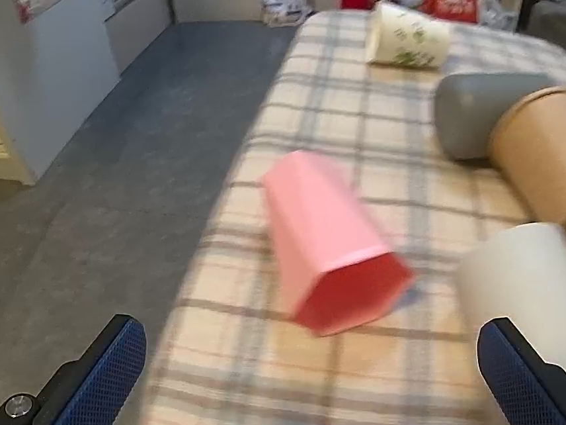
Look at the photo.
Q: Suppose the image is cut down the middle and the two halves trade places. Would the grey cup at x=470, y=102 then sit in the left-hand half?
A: yes
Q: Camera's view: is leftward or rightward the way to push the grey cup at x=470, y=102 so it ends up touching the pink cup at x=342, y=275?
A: leftward
